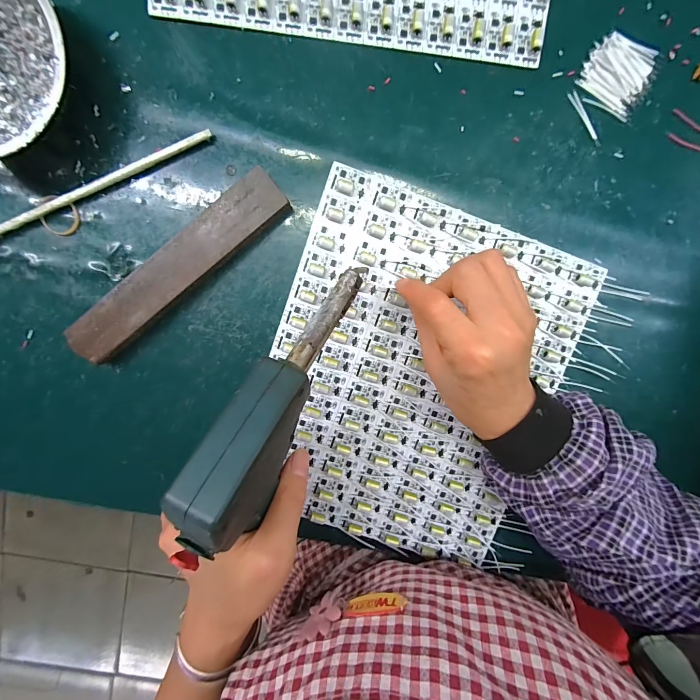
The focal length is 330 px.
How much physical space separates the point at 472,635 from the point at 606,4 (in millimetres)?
449

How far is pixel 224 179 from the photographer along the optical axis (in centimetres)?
25.4

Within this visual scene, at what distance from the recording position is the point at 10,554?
1.134 m

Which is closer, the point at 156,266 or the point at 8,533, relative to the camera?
the point at 156,266

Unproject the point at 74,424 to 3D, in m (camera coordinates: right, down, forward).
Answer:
(-0.237, 0.064, 0.281)

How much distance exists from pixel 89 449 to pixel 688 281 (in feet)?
1.763

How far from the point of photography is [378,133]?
25.2 centimetres

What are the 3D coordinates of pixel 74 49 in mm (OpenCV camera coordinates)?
(-198, -216, 234)

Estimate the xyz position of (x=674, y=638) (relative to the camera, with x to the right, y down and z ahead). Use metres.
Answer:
(0.208, 0.185, 0.209)

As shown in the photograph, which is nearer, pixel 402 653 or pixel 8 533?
pixel 402 653

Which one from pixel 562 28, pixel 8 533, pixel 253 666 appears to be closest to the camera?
pixel 253 666

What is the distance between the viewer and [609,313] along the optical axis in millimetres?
276

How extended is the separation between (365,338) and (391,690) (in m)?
0.211

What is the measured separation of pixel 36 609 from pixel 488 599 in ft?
5.795

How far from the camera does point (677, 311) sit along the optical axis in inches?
11.07

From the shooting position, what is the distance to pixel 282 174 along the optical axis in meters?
0.253

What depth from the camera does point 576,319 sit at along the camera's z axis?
0.279m

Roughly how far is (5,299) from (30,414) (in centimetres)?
9.5

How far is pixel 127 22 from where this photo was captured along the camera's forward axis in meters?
0.235

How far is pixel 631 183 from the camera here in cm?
26.6

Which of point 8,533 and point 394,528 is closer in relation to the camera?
point 394,528

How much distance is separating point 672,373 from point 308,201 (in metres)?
0.346

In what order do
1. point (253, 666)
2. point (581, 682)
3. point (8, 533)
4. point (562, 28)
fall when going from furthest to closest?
point (8, 533)
point (562, 28)
point (253, 666)
point (581, 682)
